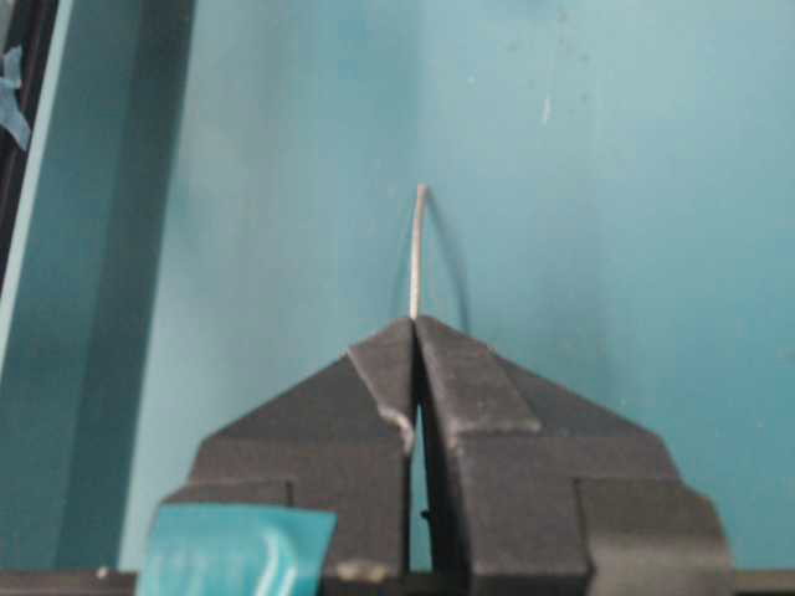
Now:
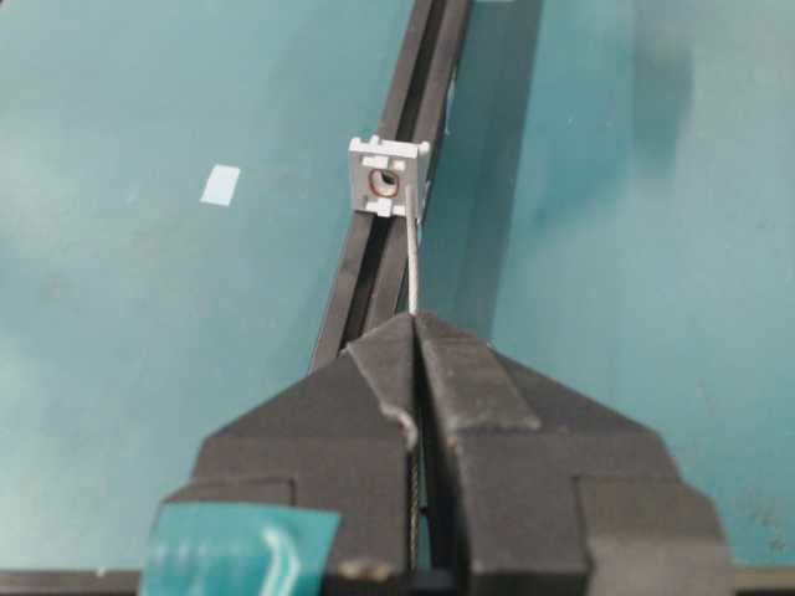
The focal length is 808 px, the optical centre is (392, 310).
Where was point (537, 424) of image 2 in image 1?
on the gripper
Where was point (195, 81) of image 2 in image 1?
out of view
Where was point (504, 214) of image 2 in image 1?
[174, 69]
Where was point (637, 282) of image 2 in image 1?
[349, 145]
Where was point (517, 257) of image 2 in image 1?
[192, 130]
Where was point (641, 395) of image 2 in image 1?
[352, 301]
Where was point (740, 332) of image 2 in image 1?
[479, 196]
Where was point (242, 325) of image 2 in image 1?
out of view
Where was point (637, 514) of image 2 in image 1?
on the gripper
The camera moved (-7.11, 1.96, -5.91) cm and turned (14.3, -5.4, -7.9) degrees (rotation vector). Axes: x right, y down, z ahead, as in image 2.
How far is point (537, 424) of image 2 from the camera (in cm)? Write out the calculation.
In image 1: it moves with the camera, so can't triangulate
Estimated depth ≈ 8.9 cm
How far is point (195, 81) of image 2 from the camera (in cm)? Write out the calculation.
In image 1: out of view, so can't triangulate
Estimated depth ≈ 32.4 cm
